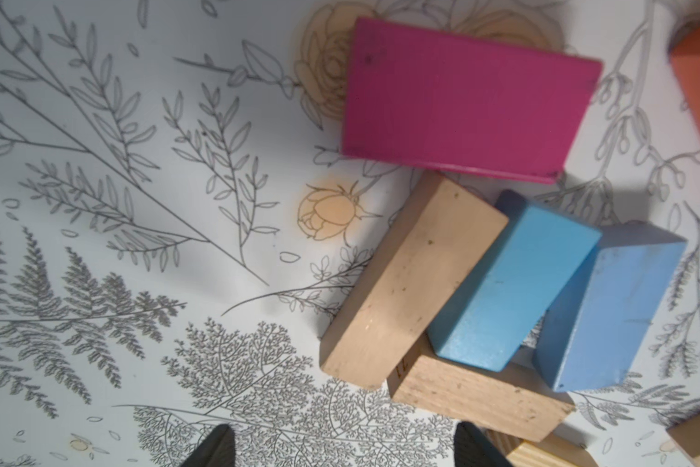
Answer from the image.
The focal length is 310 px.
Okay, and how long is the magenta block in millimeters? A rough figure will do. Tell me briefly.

60 mm.

